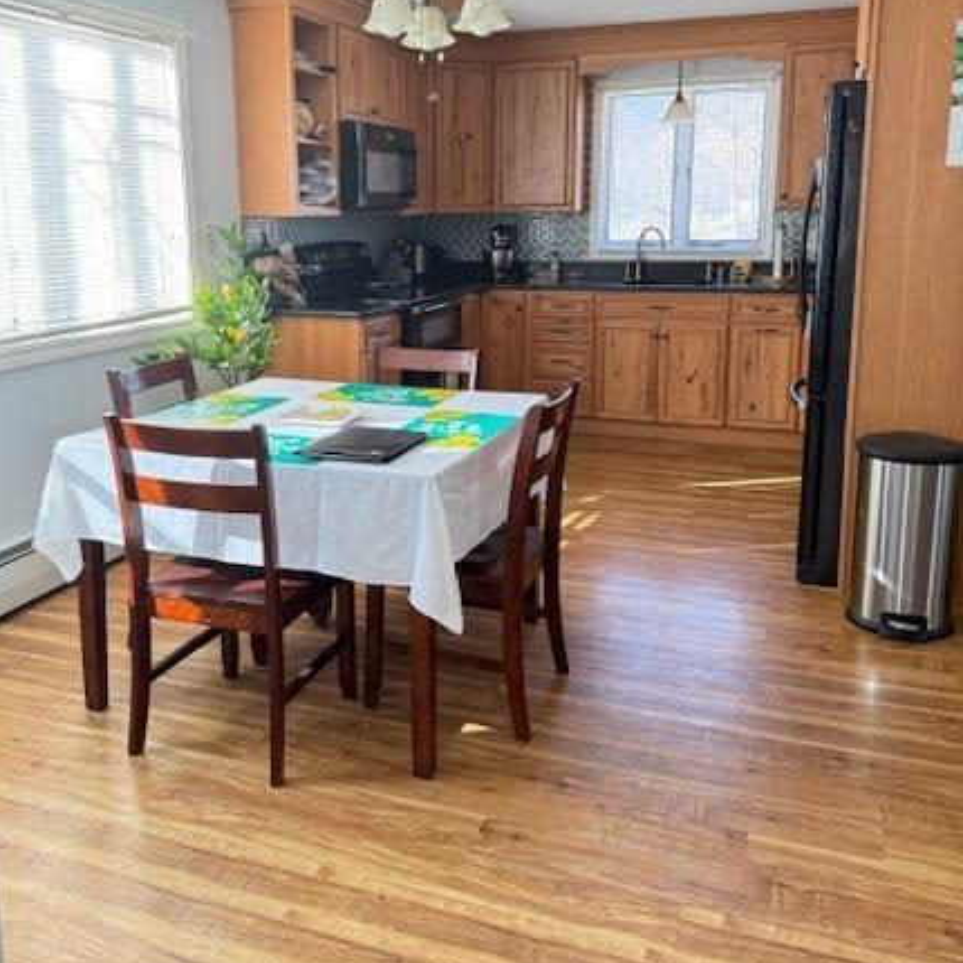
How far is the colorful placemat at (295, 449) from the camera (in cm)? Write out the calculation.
Edges: (266, 436), (318, 436)
Real size: about 13.6 cm
Size in pixels = 318 - 266 = 52 px
Focal length: about 970 px
Distance = focal length * real size / size in pixels = 970 * 13.6 / 52 = 253.7 cm
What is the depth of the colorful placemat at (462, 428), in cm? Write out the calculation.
Edges: (409, 422), (508, 430)
Real size: about 27.8 cm
Size in pixels = sqrt((508 - 409)^2 + (430 - 422)^2) = 99 px
Distance = focal length * real size / size in pixels = 970 * 27.8 / 99 = 272.4 cm
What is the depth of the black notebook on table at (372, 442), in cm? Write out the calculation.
Edges: (309, 444), (422, 444)
Real size: about 29.0 cm
Size in pixels = 422 - 309 = 113 px
Distance = focal length * real size / size in pixels = 970 * 29.0 / 113 = 248.9 cm
